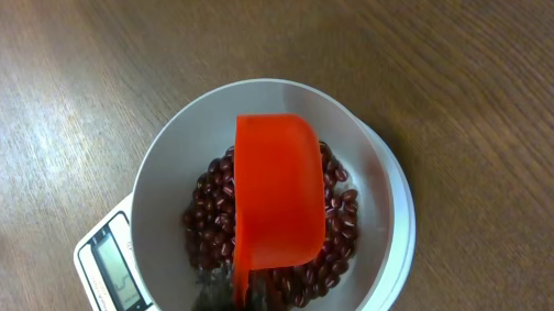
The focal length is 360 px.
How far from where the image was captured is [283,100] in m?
0.174

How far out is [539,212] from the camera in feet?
0.661

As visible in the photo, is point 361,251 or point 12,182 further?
point 12,182

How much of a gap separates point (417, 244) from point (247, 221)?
0.152m

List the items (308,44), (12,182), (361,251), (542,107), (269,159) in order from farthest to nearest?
(12,182), (308,44), (542,107), (361,251), (269,159)

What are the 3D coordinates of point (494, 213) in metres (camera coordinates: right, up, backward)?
(0.119, -0.032, -0.206)

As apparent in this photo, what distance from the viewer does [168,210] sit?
189mm

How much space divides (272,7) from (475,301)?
9.30 inches

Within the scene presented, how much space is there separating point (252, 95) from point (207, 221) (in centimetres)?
7.4

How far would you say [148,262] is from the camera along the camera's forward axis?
0.540 feet

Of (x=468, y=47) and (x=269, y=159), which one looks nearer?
(x=269, y=159)

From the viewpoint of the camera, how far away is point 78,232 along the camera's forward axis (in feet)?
0.906

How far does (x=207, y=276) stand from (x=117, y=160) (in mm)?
148

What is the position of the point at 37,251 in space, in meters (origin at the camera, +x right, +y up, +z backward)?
(-0.202, -0.081, -0.283)

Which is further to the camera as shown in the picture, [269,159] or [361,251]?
[361,251]

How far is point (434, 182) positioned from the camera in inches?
8.58

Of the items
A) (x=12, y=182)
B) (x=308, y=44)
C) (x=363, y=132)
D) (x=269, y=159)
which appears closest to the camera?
(x=269, y=159)

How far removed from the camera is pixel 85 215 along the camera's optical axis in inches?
10.94

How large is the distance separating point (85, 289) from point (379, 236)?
9.02 inches

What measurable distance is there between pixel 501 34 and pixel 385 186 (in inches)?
5.99

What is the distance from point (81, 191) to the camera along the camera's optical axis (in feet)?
0.934

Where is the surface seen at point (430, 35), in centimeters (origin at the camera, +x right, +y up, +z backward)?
(9.9, 7.8, -24.0)

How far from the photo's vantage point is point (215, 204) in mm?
195
